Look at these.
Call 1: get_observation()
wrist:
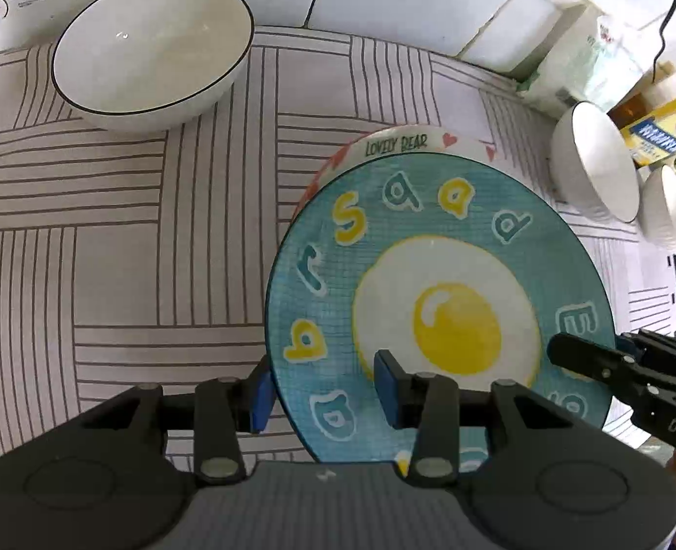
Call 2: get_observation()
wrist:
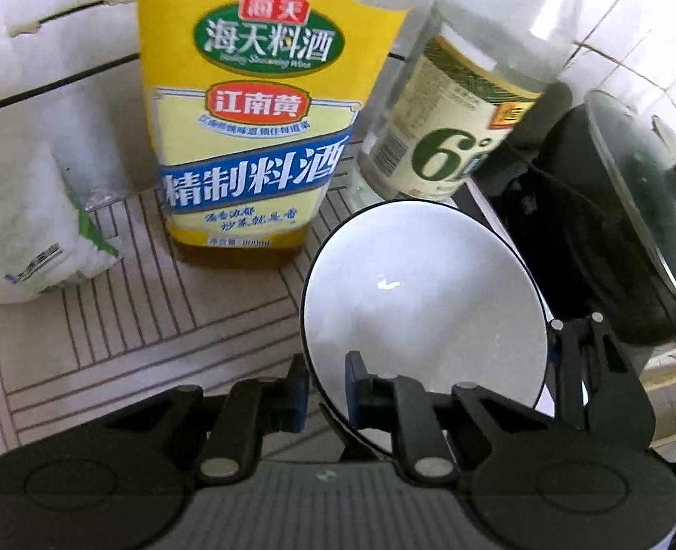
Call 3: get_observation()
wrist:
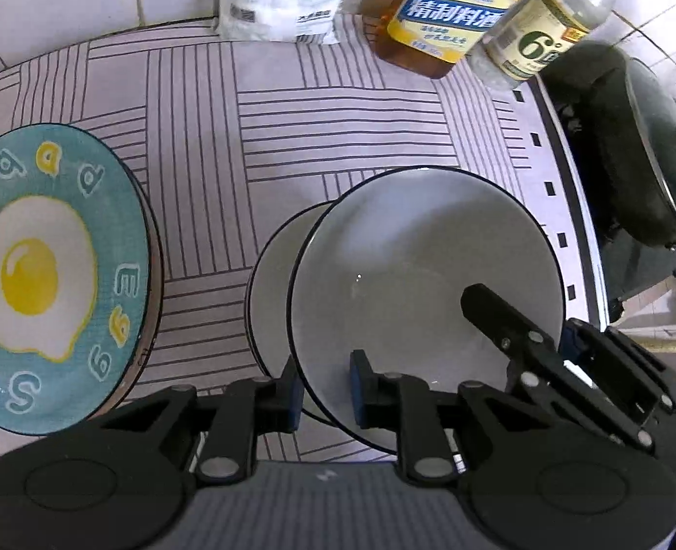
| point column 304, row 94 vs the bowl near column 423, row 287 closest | bowl near column 423, row 287 |
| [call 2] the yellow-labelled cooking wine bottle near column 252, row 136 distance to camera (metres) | 0.11 |
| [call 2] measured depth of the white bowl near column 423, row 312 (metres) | 0.18 |
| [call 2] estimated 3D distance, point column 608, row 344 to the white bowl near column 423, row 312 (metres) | 0.10 |
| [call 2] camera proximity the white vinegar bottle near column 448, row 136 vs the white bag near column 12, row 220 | white bag |
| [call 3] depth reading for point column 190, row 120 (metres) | 0.24 |
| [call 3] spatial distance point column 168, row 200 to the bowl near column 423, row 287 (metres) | 0.18 |
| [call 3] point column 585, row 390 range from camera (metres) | 0.10 |
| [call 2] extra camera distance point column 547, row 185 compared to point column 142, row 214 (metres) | 0.09 |
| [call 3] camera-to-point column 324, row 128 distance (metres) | 0.27 |
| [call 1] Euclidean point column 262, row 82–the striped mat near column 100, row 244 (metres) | 0.15 |
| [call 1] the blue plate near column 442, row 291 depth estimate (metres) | 0.19 |
